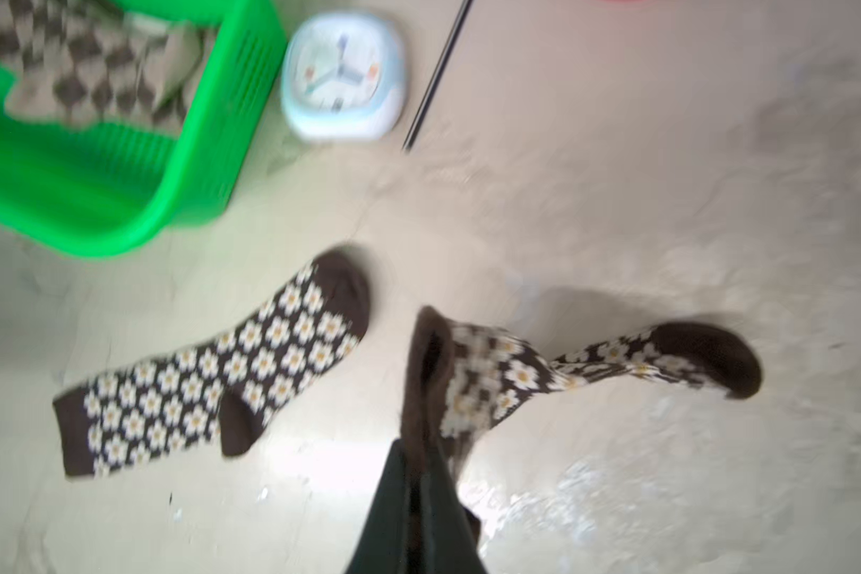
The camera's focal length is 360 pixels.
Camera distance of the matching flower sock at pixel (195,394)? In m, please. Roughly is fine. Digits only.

0.31

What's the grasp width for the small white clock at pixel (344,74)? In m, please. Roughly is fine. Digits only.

0.10

